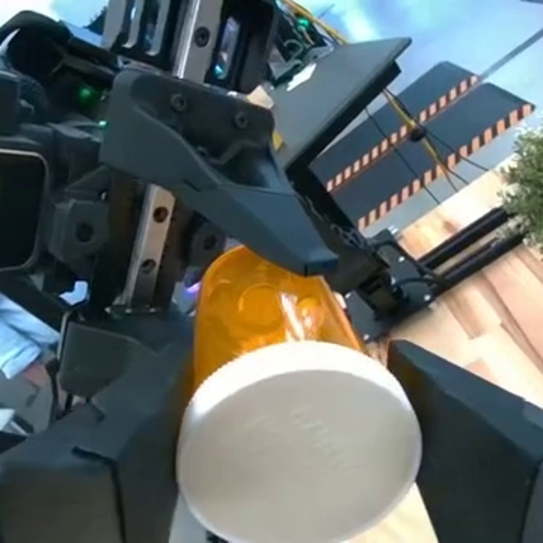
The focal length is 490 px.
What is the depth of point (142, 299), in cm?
18.7
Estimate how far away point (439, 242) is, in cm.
80.2
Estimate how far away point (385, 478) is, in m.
0.09
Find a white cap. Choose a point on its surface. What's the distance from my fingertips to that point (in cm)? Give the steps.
Where the fingertips would meet: pixel (298, 357), depth ~ 10.9 cm
White cap: pixel (300, 444), depth ~ 8.5 cm
Forward = object depth - fingertip depth = 8.5 - 10.9 = -2.4 cm
Right of the fingertips ~ -0.2 cm
Down from the fingertips ~ 1.1 cm
Total distance = sqrt(forward**2 + right**2 + down**2) = sqrt((-2.4)**2 + (-0.2)**2 + 1.1**2) = 2.6 cm
